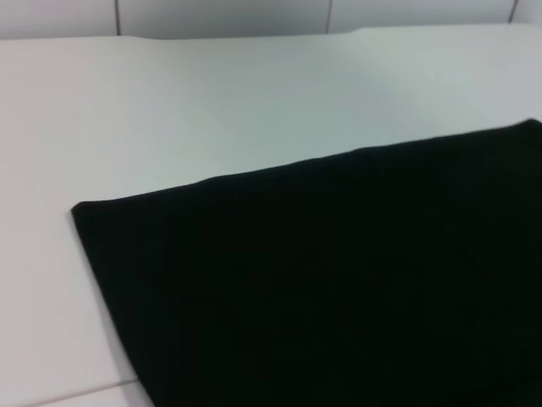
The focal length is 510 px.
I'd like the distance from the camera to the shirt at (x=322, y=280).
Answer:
The shirt at (x=322, y=280) sits about 359 millimetres away.
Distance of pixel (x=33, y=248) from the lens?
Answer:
It's about 363 millimetres away.
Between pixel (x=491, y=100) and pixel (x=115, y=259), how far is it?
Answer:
approx 526 millimetres
